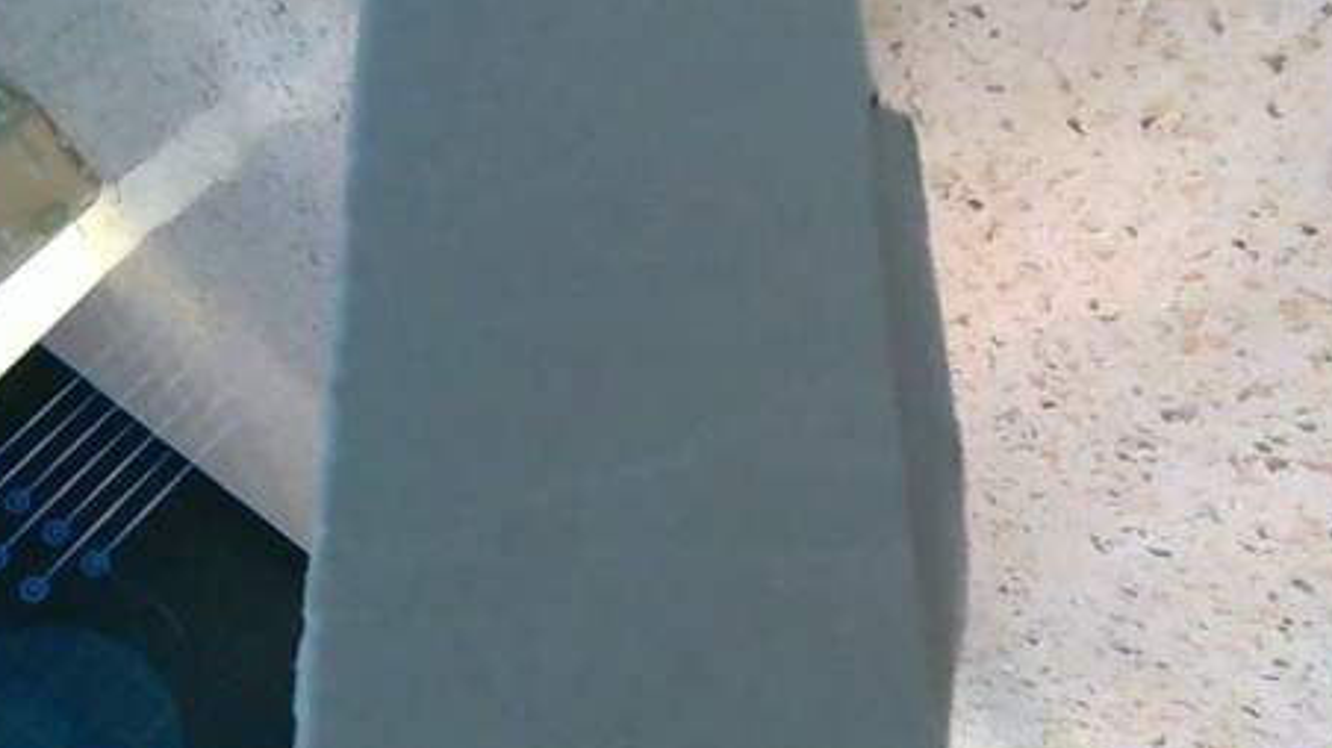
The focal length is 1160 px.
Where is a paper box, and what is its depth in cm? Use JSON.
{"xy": [620, 496], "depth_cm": 5.5}
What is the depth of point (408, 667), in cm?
5.3
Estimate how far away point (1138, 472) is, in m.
0.186
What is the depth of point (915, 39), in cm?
14.9
